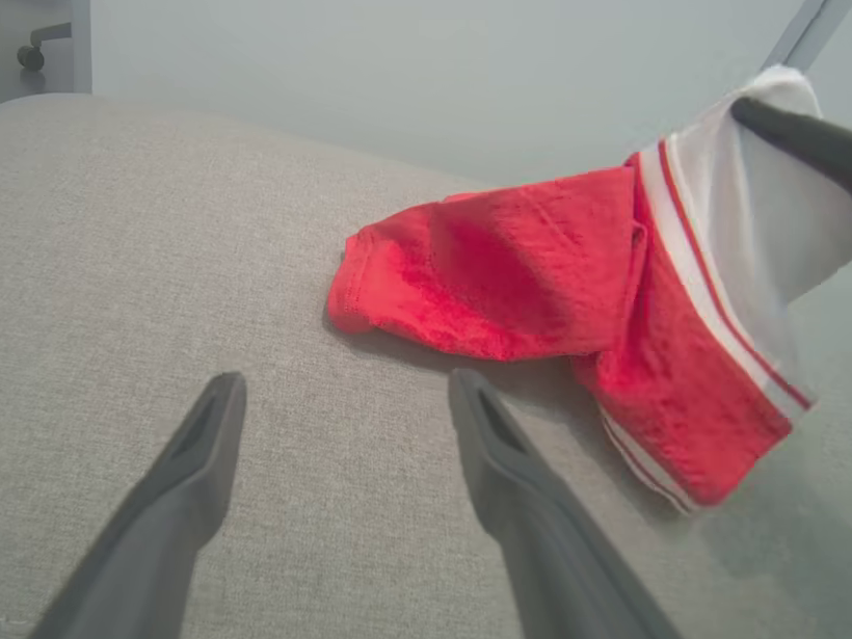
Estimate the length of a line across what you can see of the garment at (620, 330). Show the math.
Real size ≈ 16.5 cm
Endpoints: (562, 178), (689, 509)
Size in pixels = √((689 − 562)² + (509 − 178)²) = 355 px
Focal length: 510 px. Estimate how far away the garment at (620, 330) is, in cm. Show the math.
Depth = focal length × real size / size in pixels = 510 × 16.5 / 355 = 23.7 cm
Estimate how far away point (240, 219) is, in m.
0.327
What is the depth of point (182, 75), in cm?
75.3
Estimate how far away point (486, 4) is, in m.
0.683
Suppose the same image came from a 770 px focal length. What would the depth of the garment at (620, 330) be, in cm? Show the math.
Depth = focal length × real size / size in pixels = 770 × 16.5 / 355 = 35.8 cm
